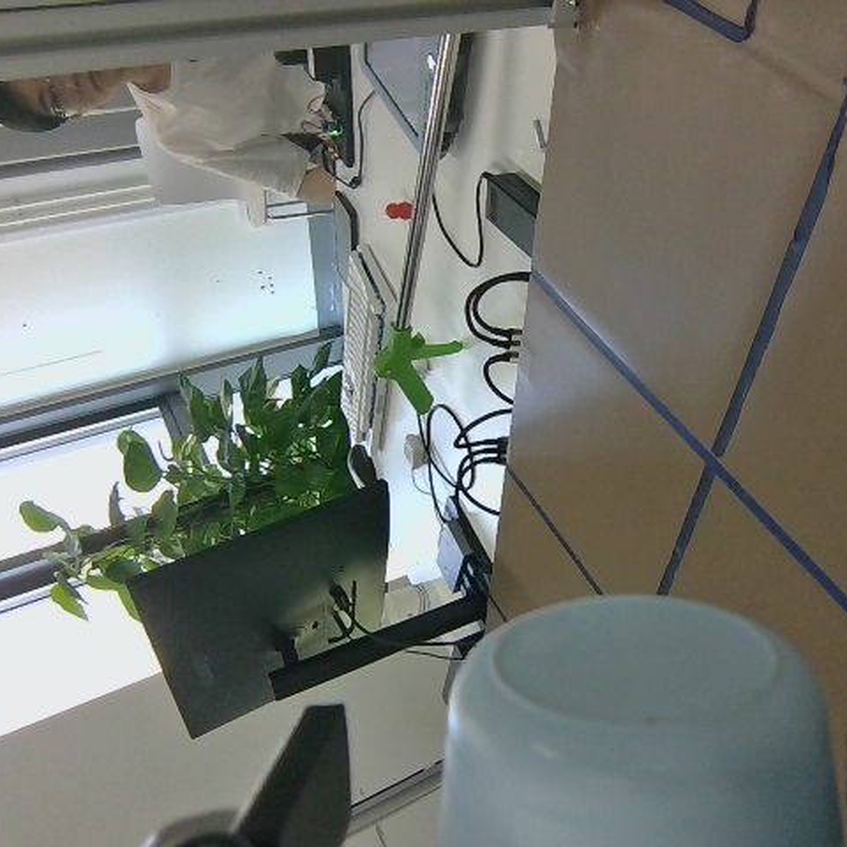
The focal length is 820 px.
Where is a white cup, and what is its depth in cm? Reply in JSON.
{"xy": [622, 722], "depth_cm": 12.1}
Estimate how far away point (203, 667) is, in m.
1.096
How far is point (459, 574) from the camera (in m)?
1.256
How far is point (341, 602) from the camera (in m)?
1.158
